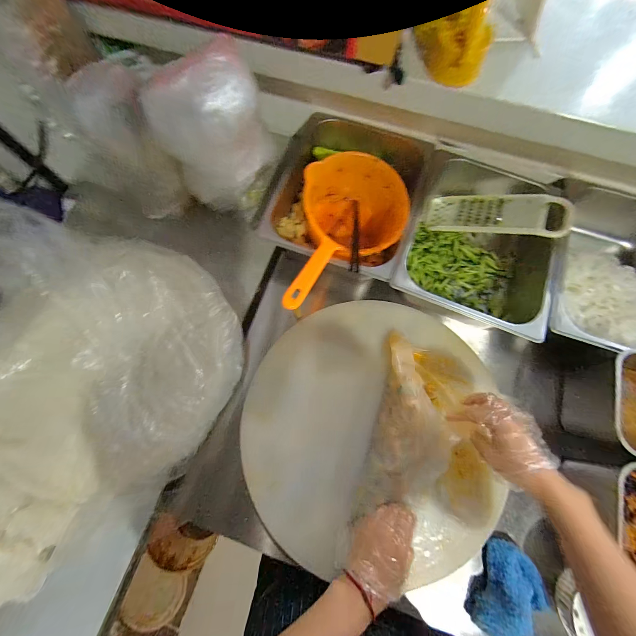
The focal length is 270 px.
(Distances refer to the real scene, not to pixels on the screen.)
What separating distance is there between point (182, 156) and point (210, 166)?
1.67 inches

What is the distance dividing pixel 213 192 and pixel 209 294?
0.196 metres

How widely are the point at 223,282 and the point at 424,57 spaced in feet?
1.582

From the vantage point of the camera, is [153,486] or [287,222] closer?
[153,486]

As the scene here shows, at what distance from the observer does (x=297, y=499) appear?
0.444m

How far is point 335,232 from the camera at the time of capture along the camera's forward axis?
1.864 feet

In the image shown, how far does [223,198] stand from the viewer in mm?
514

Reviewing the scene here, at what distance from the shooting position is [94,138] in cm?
44.0

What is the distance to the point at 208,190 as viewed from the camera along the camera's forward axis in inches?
19.63

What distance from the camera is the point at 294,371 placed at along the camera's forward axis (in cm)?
49.9

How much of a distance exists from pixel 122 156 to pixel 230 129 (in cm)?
21.9

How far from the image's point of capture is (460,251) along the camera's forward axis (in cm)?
56.2

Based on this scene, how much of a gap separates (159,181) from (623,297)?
0.889 m

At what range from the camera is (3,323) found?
13.84 inches

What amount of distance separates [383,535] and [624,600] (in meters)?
0.227

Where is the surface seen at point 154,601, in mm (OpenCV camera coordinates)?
(-521, 905, 854)

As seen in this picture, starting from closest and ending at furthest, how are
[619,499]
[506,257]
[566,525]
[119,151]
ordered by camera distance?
[566,525] < [619,499] < [119,151] < [506,257]

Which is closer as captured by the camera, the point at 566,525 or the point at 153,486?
the point at 566,525

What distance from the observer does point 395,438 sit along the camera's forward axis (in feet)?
1.345

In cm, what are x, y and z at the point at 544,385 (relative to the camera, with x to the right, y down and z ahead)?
(44.7, 13.4, 52.9)

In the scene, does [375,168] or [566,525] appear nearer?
[566,525]

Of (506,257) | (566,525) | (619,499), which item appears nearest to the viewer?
(566,525)

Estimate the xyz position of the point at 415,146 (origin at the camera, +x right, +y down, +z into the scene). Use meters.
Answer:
(0.203, -0.357, 0.555)
